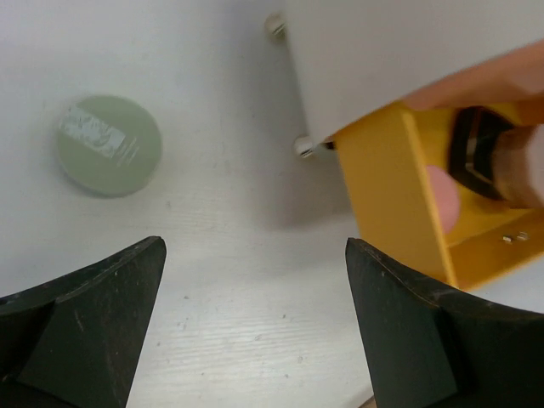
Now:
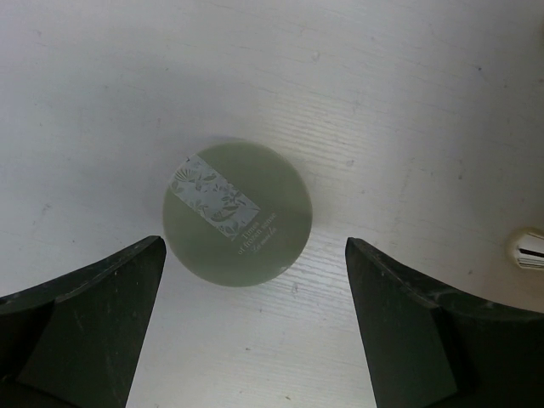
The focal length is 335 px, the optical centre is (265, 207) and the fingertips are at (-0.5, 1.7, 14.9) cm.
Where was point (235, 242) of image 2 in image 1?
[112, 159]
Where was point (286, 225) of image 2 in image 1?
[145, 144]
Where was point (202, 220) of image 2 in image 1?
[86, 147]
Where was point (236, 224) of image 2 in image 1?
[111, 147]
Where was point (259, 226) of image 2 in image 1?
[127, 147]
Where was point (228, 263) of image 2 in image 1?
[110, 175]
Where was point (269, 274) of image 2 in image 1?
[140, 184]
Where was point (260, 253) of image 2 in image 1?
[132, 165]
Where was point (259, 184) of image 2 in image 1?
[122, 120]
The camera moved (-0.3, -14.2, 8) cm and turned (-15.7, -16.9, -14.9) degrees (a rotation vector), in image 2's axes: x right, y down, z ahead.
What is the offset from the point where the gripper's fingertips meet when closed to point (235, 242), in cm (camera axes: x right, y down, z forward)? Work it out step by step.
Match in image 1: (112, 159)
Lens distortion: small
Corrected for the turn = (112, 159) rotated by (15.7, 16.9, 14.9) degrees = (240, 41)
Disparity in y = 41 - 242 = -201 px
Pixels from centre = 41 - 207 = -166 px
Depth = (focal length * move down - pixels from centre * move ahead) / disparity = (335 * (-14.2) - (-166) * 8) / (-201) = (-4757 - (-1328)) / (-201) = -3429 / (-201) = 17.1 cm
Right of the camera = (x - centre x) * depth / focal length = (235 - 265) * 17.1 / 335 = -1.5 cm
Down from the camera = (y - centre y) * depth / focal length = (242 - 207) * 17.1 / 335 = 1.8 cm
Offset = (right, down, depth) - fingertips = (-1.5, 1.8, 17.1) - (-0.5, 1.7, 14.9) = (-1.0, 0.1, 2.2) cm
Between the fingers? maybe
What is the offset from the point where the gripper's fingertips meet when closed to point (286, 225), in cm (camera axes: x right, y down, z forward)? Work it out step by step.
Match in image 1: (145, 144)
Lens distortion: small
Corrected for the turn = (145, 144) rotated by (15.7, 16.9, 14.9) degrees = (275, 30)
Disparity in y = 30 - 225 = -195 px
Pixels from centre = 30 - 207 = -177 px
Depth = (focal length * move down - pixels from centre * move ahead) / disparity = (335 * (-14.2) - (-177) * 8) / (-195) = (-4757 - (-1416)) / (-195) = -3341 / (-195) = 17.1 cm
Right of the camera = (x - centre x) * depth / focal length = (286 - 265) * 17.1 / 335 = 1.1 cm
Down from the camera = (y - centre y) * depth / focal length = (225 - 207) * 17.1 / 335 = 0.9 cm
Offset = (right, down, depth) - fingertips = (1.1, 0.9, 17.1) - (-0.5, 1.7, 14.9) = (1.6, -0.8, 2.2) cm
Between the fingers? no
